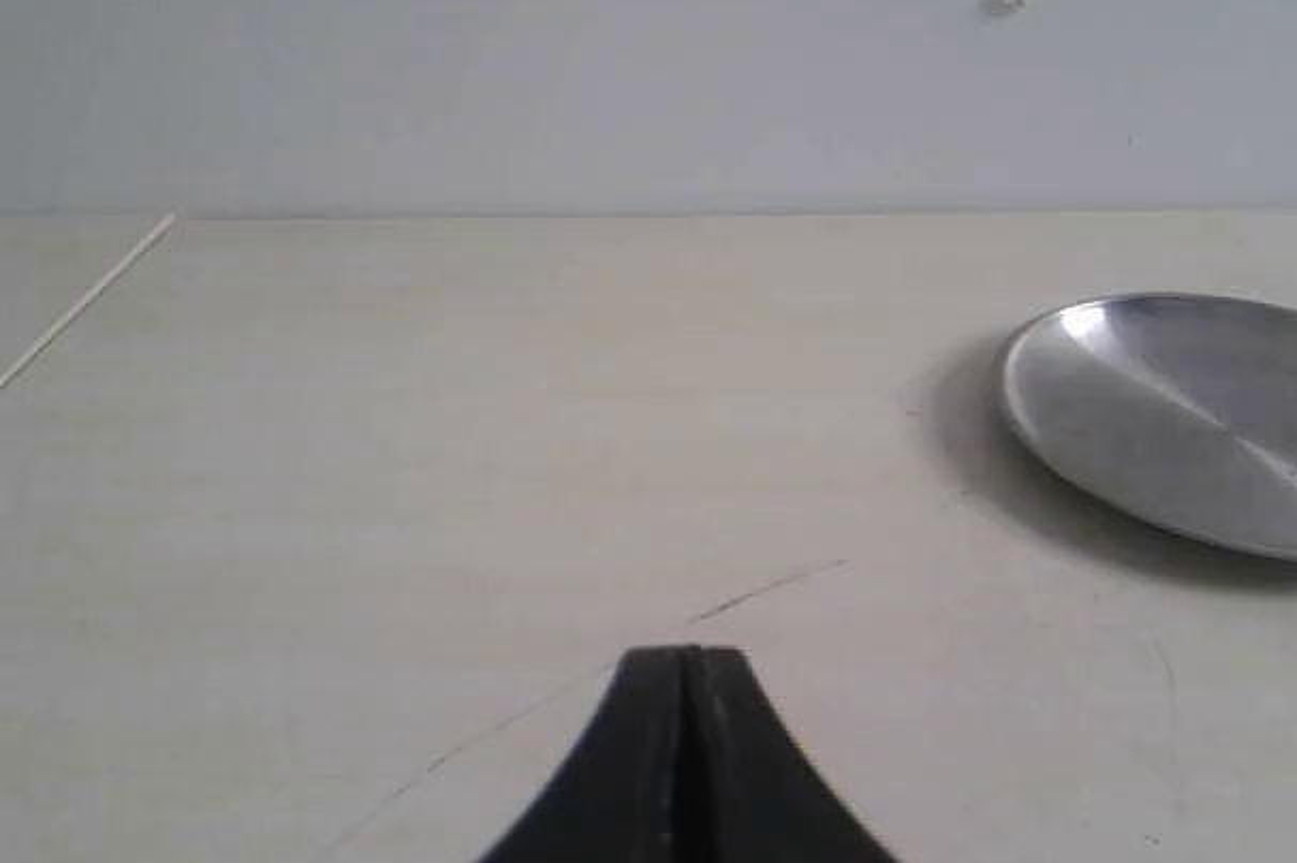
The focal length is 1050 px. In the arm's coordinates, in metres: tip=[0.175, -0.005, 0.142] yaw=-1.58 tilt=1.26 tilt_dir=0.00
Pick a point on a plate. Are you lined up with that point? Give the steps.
Plate: pixel (1197, 415)
Spot straight below the gripper: below the picture
Gap right in the picture: about 0.224 m
Gap up in the picture: about 0.305 m
Picture right, in the arm's axes = (cos(yaw), sin(yaw)) = (cos(-1.58), sin(-1.58)) = (-0.009, -1.000)
Picture up, in the arm's axes = (-sin(yaw), cos(yaw)) = (1.000, -0.009)
Move = gap right * picture right + gap up * picture up = 0.224 * (-0.009, -1.000) + 0.305 * (1.000, -0.009) = (0.303, -0.227) m
Goal = tip + move = (0.175, -0.005) + (0.303, -0.227) = (0.478, -0.232) m
Length of the move = sqrt(0.303^2 + (-0.227)^2) = 0.379 m
Lined up (within 0.02 m)? 0.379 >= 0.02, so no
